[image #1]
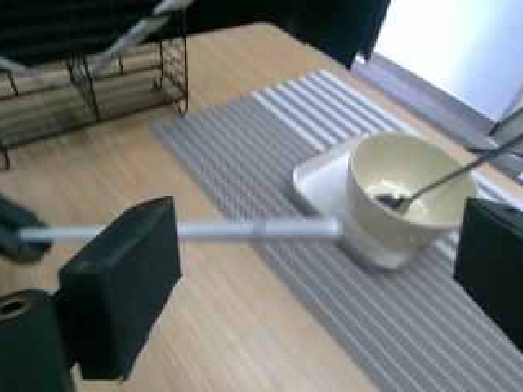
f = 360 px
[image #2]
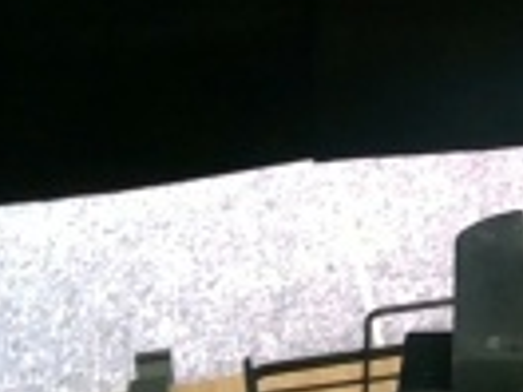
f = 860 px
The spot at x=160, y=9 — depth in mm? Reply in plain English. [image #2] Close to 1134 mm.
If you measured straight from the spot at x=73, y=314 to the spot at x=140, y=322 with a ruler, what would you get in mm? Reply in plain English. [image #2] About 103 mm, straight-line.
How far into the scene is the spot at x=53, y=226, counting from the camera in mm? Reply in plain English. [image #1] Maybe 321 mm.
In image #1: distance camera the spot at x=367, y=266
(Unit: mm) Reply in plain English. The camera is 320 mm from the spot at x=367, y=266.
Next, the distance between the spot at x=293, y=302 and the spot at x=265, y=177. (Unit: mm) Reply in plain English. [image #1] They're about 145 mm apart.
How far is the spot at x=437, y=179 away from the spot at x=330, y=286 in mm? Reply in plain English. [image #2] Estimated: 344 mm.
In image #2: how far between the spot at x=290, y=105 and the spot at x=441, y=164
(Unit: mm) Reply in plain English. It comes to 486 mm.
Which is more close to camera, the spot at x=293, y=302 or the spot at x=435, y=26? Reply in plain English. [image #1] I'd say the spot at x=293, y=302.
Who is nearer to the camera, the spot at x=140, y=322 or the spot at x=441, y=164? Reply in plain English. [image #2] The spot at x=140, y=322 is the nearer one.
